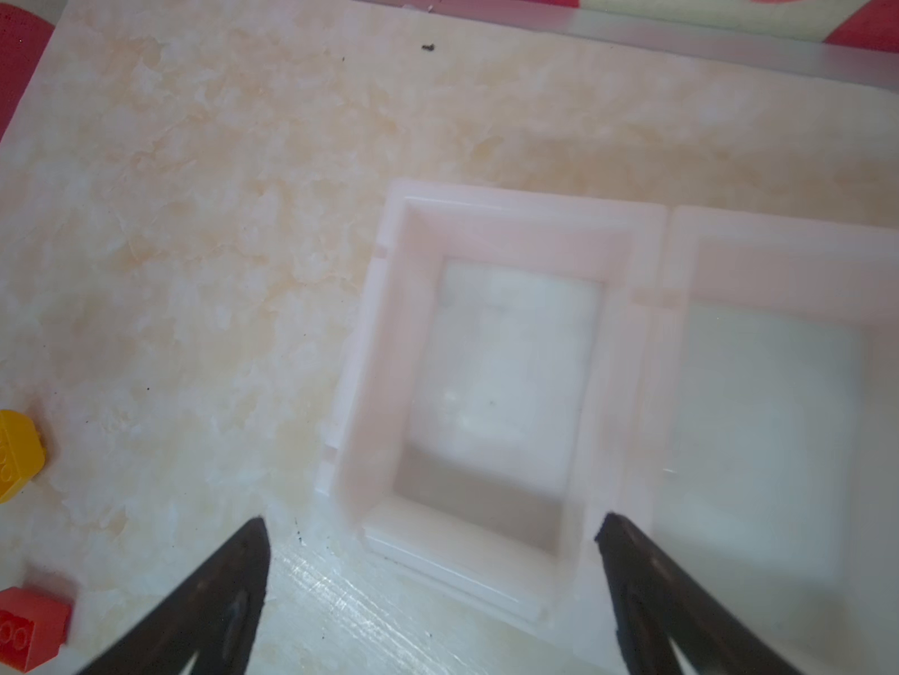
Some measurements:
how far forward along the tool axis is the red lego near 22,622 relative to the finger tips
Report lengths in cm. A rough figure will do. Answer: Approximately 9cm.
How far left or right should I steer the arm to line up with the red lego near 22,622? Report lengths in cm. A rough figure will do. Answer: Close to 29cm left.
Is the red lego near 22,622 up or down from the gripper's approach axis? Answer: Move the gripper down.
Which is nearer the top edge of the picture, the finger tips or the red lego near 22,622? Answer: The finger tips are closer to the top edge than the red lego near 22,622.
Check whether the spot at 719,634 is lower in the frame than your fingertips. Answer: Yes.
